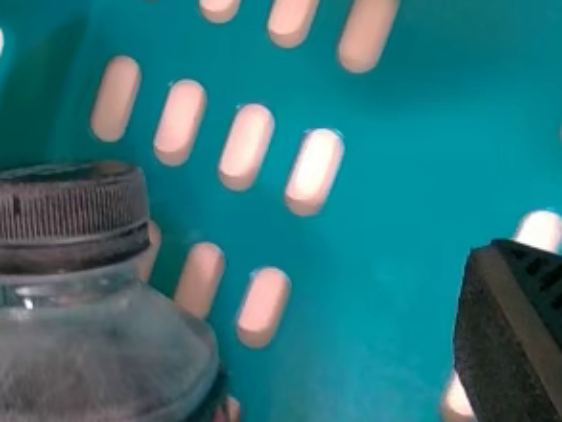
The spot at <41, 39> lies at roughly 16.9 cm from the camera.
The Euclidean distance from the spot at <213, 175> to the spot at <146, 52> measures 3.5 cm.
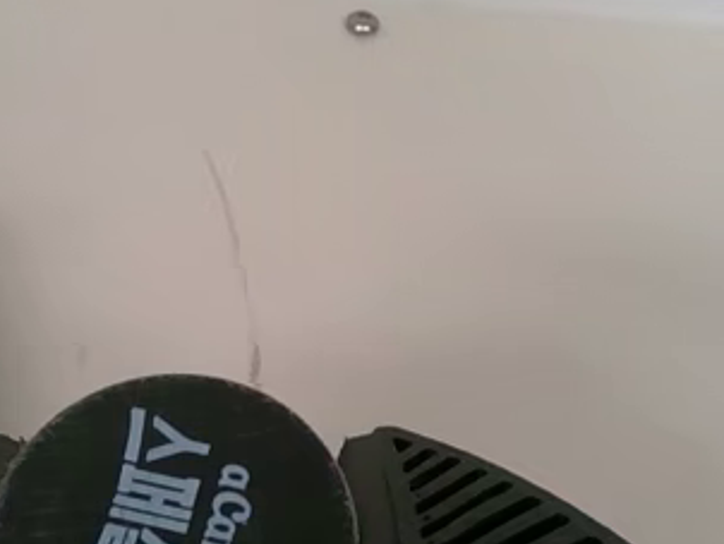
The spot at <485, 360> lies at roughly 32.7 cm from the camera.
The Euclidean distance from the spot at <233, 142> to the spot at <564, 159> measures 13.1 cm.
